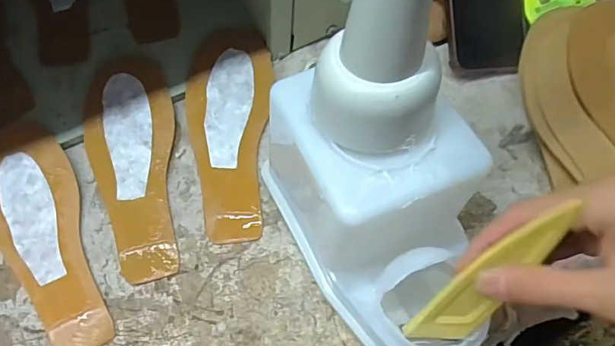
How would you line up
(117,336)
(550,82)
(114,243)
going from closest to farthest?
(117,336), (114,243), (550,82)

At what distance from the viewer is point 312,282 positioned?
357 mm

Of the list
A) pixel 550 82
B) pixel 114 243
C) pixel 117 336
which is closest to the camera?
pixel 117 336

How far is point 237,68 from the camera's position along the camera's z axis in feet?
1.414

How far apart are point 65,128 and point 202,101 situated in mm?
124

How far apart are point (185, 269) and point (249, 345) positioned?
0.078 metres

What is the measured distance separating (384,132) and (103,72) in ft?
0.955

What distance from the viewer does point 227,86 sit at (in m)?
0.425

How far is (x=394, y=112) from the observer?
0.832 ft

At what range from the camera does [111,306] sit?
336mm

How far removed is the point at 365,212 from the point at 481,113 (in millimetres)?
228

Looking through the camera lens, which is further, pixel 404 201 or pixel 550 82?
pixel 550 82

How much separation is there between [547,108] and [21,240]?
0.439 metres

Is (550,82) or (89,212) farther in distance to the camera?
(550,82)

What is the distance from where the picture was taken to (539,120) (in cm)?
40.6

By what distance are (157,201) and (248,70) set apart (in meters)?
0.147

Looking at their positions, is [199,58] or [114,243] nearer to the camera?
[114,243]

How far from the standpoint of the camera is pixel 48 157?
0.378 meters

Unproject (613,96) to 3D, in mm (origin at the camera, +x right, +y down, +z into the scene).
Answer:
(239, -58, 411)

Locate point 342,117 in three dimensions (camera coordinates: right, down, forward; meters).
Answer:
(0.017, -0.029, 0.259)

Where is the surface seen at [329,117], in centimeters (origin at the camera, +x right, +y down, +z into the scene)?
(1.0, -3.0, 26.5)

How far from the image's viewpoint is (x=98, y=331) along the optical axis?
1.069 ft

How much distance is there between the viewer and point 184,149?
0.406 metres
